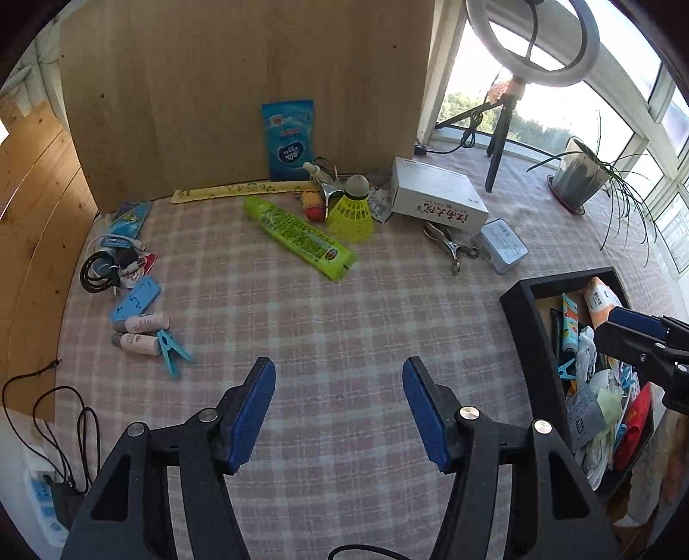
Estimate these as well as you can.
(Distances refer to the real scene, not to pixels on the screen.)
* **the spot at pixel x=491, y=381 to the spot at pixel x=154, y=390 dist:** 359 mm
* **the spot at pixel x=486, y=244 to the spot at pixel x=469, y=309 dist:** 96 mm
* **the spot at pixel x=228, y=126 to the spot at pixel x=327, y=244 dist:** 206 mm
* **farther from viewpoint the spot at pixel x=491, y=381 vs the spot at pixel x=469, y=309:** The spot at pixel x=469, y=309
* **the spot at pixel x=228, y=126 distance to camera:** 269 mm
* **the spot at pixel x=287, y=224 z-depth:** 300 mm
